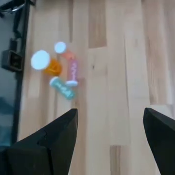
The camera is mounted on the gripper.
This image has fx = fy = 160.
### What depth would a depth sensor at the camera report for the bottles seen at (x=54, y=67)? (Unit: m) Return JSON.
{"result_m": 0.373}

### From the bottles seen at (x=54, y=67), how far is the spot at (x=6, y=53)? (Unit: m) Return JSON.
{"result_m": 0.133}

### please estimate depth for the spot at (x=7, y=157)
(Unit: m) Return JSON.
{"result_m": 0.038}

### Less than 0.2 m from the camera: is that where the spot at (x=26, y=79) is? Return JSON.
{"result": false}

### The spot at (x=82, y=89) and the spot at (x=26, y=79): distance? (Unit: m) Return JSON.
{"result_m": 0.165}

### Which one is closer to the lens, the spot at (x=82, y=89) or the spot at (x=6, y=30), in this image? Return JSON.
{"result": "spot at (x=82, y=89)"}

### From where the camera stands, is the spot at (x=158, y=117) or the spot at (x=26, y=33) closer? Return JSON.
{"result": "spot at (x=158, y=117)"}

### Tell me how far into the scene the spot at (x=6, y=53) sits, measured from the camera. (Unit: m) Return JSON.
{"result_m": 0.400}

